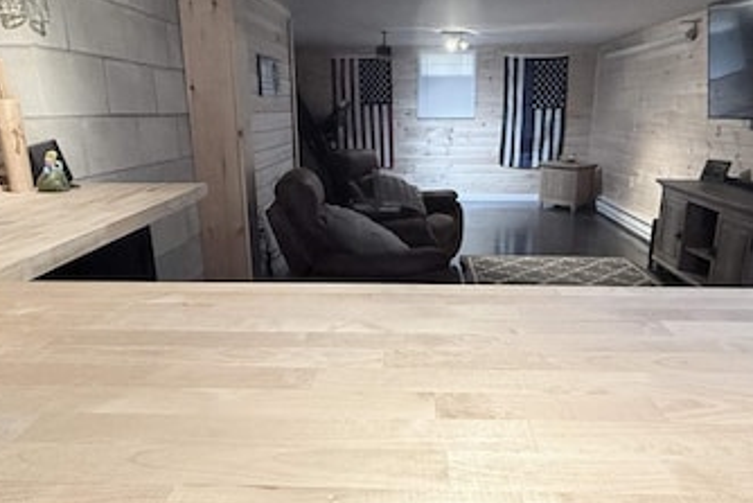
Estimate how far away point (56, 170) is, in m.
2.055
